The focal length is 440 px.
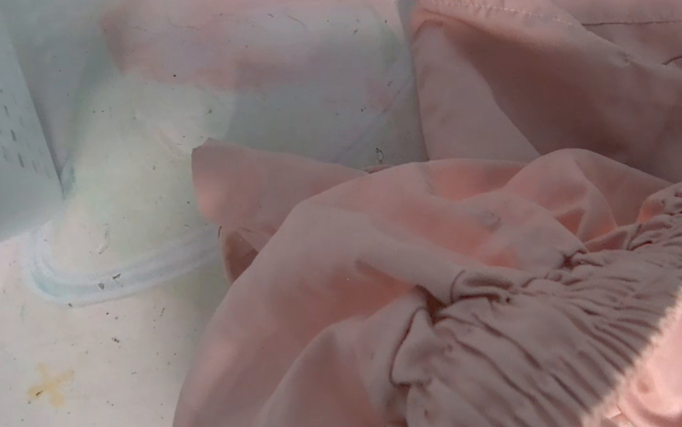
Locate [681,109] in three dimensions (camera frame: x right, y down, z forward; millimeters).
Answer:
(208, -60, 233)

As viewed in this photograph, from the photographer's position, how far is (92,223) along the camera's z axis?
280 mm

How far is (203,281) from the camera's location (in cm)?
27.6

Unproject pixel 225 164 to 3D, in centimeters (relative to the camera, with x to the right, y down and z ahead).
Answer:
(-5.9, -2.4, 26.3)

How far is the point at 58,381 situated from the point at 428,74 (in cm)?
26.0

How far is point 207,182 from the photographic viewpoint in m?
0.26

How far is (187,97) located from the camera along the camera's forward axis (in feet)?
0.91

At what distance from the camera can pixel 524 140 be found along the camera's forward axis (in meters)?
0.25

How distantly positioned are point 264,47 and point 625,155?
0.737 ft

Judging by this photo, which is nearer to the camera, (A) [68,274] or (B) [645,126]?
(B) [645,126]

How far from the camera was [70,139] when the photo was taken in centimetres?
28.1

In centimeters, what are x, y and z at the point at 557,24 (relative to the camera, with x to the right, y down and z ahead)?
(13.3, -10.9, 25.1)

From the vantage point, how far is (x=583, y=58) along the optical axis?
0.24 m

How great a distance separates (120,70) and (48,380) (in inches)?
6.37

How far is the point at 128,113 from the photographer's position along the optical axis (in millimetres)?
279

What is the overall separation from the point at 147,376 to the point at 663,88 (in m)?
0.34

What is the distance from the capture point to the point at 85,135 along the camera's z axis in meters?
0.28

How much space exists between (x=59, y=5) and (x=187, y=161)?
0.10 meters

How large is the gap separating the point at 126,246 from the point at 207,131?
2.89 inches
